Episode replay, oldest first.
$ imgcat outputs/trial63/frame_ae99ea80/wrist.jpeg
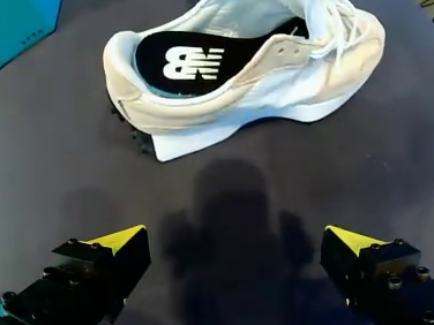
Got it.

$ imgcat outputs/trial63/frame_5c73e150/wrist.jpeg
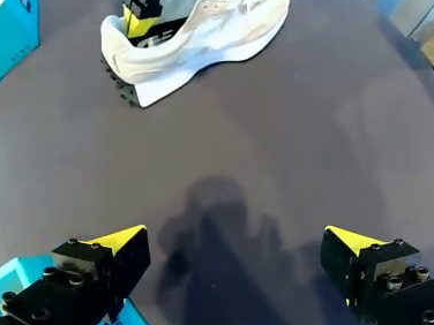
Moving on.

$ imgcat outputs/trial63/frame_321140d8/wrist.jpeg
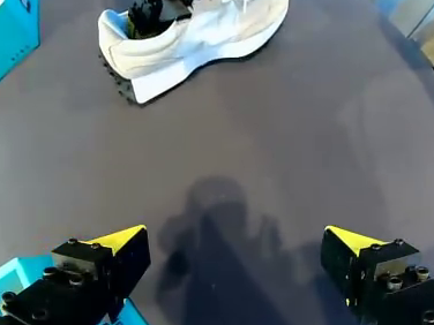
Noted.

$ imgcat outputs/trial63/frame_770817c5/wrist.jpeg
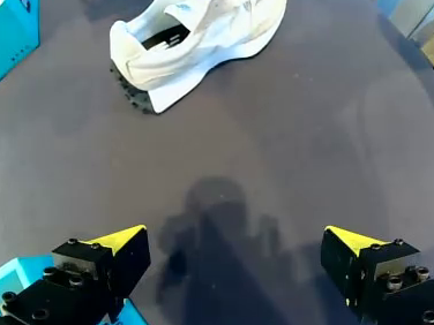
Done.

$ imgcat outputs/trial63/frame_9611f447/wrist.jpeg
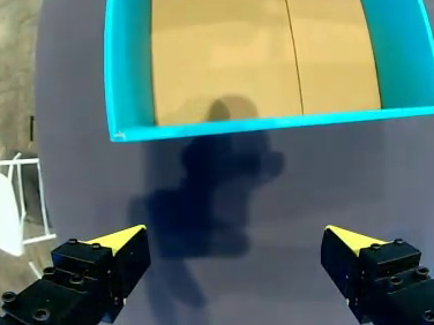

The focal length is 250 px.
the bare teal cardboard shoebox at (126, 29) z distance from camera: 223 millimeters
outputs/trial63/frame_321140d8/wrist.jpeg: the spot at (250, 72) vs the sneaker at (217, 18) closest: The sneaker at (217, 18)
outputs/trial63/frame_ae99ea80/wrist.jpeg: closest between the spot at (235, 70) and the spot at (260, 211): The spot at (235, 70)
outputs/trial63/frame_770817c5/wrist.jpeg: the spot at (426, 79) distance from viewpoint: 311 millimeters
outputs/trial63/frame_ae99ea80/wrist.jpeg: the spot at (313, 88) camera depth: 189 millimeters
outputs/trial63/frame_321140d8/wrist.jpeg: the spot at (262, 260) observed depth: 262 millimeters
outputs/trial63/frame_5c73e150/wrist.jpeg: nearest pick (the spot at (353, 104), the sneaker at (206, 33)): The sneaker at (206, 33)
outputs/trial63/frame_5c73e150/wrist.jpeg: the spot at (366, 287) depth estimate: 65 millimeters
